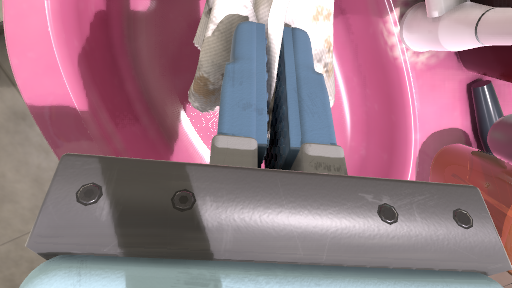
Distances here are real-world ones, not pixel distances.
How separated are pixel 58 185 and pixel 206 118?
12.38 inches

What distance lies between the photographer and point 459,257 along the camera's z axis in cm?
6.6

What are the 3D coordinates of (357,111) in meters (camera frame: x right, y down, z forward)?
(0.116, -0.037, 0.365)

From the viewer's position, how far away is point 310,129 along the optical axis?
86 mm

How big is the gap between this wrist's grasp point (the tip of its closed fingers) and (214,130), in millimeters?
257

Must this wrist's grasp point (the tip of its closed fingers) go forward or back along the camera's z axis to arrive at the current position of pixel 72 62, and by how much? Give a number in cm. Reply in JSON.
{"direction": "forward", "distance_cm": 12.2}

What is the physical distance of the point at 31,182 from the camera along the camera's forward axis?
3.606 feet

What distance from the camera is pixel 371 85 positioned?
32.6 cm

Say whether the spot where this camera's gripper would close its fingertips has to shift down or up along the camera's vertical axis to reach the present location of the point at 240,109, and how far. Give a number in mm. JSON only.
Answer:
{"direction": "down", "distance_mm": 22}

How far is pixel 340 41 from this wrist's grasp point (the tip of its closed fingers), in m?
0.239

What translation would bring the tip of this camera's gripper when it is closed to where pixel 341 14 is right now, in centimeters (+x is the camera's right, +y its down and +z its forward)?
(8.2, -9.7, 18.9)

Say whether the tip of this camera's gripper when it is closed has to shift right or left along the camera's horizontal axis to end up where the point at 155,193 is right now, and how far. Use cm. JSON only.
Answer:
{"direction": "left", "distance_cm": 2.3}

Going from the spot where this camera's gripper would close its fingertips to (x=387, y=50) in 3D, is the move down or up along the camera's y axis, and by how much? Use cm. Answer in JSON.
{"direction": "up", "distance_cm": 4.8}

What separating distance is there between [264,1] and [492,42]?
14.7cm

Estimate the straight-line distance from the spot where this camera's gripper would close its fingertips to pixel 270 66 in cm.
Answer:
2.4

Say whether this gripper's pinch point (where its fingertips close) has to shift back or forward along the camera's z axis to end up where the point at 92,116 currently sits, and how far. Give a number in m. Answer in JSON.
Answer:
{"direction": "forward", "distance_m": 0.135}

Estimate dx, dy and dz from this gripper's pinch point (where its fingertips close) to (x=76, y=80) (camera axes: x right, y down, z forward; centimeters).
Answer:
(-14.5, -1.8, 12.5)

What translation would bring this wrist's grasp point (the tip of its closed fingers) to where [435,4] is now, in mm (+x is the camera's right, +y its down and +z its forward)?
(114, -59, 81)

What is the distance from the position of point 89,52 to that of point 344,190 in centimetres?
27.5

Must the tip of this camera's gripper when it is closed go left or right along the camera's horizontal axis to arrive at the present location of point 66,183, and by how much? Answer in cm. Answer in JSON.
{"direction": "left", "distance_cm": 4.0}
